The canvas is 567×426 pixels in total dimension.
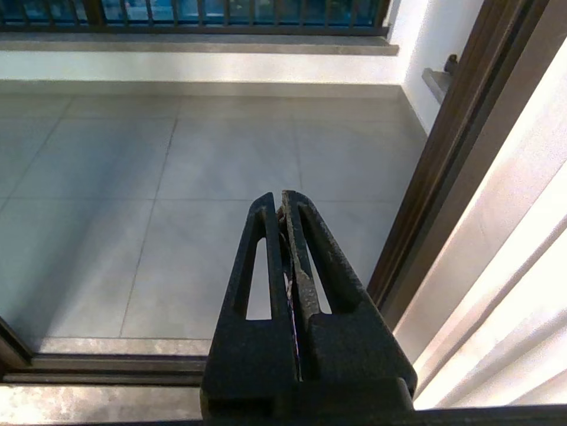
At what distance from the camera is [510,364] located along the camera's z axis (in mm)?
535

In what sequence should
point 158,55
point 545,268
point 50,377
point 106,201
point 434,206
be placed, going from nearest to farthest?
1. point 545,268
2. point 434,206
3. point 50,377
4. point 106,201
5. point 158,55

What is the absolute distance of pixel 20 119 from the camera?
5.516 ft

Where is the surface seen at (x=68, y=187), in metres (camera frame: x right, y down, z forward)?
(-0.837, -0.101, 1.423)

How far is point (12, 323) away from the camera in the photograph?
1.058m

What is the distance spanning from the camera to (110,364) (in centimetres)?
98.9

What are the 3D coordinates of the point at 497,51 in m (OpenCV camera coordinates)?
(0.236, -0.180, 0.443)

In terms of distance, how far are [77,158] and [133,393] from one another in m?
1.029

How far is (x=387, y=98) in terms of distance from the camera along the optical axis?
1.954 meters

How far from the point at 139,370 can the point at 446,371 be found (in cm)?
74.5

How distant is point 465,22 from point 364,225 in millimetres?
866

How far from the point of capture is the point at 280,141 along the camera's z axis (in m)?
1.693

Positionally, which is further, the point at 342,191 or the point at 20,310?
the point at 342,191

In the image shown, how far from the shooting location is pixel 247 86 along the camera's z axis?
6.263ft

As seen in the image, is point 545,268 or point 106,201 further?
point 106,201

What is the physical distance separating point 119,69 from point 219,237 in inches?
42.86

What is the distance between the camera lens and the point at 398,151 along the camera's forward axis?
167.2 cm

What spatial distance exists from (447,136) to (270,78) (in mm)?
1506

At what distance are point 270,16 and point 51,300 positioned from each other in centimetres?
153.4

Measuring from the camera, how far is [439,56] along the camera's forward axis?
165.0cm

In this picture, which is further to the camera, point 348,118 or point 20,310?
point 348,118

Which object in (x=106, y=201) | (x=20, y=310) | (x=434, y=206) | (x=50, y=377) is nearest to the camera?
(x=434, y=206)

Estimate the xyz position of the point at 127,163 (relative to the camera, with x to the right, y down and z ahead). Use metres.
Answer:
(-0.646, -0.207, 1.532)
